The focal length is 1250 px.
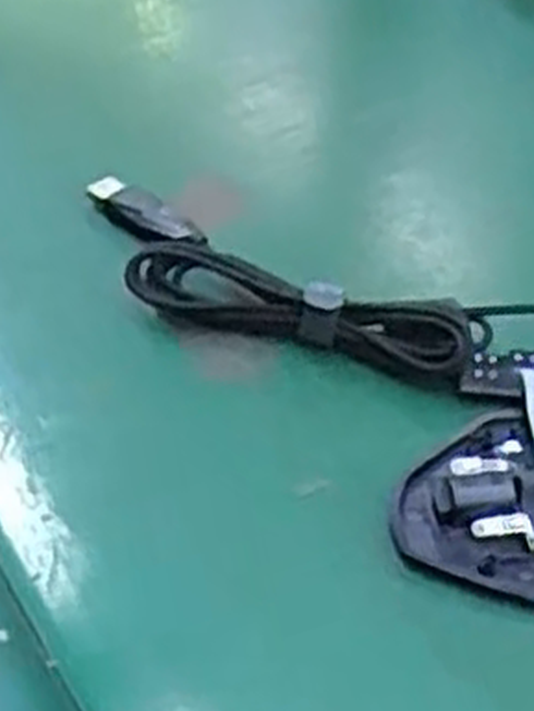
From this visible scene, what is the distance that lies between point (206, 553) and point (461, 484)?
0.255 feet

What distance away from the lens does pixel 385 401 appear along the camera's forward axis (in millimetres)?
407

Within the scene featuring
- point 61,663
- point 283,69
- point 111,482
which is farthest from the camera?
point 283,69

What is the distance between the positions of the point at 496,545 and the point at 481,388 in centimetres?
7.0

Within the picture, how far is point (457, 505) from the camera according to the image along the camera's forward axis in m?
0.362

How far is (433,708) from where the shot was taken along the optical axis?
0.328 metres

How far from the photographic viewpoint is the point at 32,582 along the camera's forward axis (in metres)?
0.355

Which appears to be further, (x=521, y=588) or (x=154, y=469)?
(x=154, y=469)

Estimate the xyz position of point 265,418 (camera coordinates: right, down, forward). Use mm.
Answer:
(0, 20, 403)

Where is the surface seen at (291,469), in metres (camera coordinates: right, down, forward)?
(0.008, 0.035, 0.384)

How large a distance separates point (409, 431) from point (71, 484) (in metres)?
0.106

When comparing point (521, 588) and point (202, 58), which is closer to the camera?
point (521, 588)

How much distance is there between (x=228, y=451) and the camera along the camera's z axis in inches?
15.45

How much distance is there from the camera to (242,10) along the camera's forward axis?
2.900 ft

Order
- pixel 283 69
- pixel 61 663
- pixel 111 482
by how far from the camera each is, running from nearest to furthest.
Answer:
1. pixel 61 663
2. pixel 111 482
3. pixel 283 69

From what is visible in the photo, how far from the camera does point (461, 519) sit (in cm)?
36.0

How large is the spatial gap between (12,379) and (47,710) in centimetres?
13.0

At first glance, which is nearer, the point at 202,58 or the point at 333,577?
the point at 333,577

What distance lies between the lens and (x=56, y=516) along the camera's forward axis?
1.229 ft

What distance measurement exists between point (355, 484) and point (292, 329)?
0.072 m

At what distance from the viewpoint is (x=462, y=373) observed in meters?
0.413

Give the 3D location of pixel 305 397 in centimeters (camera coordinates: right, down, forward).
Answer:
(1.3, 1.4, 41.3)

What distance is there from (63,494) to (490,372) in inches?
5.70
